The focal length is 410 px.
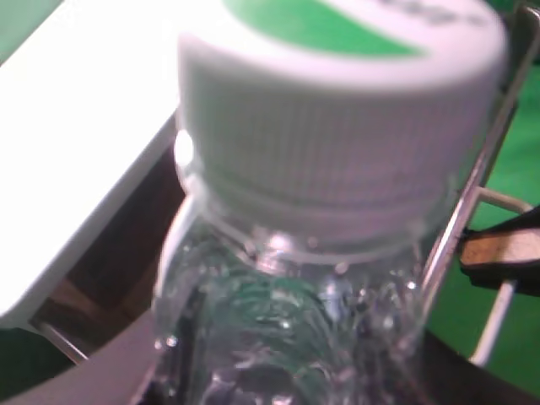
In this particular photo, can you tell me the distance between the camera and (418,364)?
0.236 feet

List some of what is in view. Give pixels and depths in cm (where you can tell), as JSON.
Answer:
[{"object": "white panel", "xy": [77, 152], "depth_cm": 28.7}, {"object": "clear water bottle", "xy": [321, 254]}]

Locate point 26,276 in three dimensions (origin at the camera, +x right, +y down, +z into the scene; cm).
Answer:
(-13.9, 5.0, 23.9)

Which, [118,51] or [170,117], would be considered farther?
[118,51]

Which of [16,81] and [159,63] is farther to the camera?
[16,81]

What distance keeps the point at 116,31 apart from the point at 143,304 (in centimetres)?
23.0

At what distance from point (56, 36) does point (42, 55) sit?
0.95 inches

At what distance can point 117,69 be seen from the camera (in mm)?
328

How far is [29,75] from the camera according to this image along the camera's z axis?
0.366 m

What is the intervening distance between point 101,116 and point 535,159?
1.533 feet

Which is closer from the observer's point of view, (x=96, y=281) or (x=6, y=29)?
(x=96, y=281)

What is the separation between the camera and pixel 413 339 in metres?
0.081

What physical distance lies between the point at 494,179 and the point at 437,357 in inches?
18.82

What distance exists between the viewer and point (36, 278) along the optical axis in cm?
23.7

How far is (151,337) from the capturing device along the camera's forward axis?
81 mm

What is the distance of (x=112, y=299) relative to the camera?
31.0 cm

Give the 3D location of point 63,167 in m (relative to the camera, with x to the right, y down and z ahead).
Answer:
(-0.139, -0.014, 0.283)

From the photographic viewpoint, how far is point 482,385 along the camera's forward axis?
65 mm
